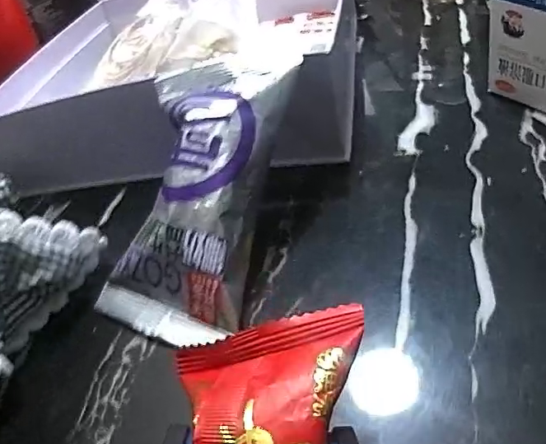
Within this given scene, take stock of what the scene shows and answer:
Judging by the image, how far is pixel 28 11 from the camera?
0.45 metres

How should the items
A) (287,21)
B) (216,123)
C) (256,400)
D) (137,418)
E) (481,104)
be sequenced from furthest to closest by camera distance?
(287,21), (481,104), (216,123), (137,418), (256,400)

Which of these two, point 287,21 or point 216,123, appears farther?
point 287,21

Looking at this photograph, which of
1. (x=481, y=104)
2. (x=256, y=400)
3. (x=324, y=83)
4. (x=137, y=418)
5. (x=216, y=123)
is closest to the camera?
(x=256, y=400)

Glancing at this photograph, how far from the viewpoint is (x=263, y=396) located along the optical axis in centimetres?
10.3

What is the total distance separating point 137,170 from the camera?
0.874ft

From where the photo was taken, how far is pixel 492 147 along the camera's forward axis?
234mm

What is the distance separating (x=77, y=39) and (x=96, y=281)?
26.1 centimetres

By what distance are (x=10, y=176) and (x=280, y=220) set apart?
0.580 feet

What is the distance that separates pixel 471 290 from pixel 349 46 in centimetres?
17.6

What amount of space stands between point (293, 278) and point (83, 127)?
14.1cm

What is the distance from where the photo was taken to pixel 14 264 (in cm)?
17.5

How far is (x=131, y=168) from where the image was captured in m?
0.27

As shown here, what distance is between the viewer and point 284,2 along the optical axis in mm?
401

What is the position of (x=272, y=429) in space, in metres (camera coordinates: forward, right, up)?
(0.098, 0.000, -0.042)

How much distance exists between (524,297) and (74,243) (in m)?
0.17

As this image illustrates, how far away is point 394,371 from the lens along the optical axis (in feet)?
0.51

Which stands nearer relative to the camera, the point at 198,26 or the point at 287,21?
the point at 198,26

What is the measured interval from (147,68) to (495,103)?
233mm

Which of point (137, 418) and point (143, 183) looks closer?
point (137, 418)

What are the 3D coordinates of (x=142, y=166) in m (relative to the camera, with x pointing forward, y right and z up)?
(0.264, -0.069, 0.031)

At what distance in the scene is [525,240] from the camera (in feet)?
0.61

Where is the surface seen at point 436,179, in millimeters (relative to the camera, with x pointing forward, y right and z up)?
(222, 73, 21)
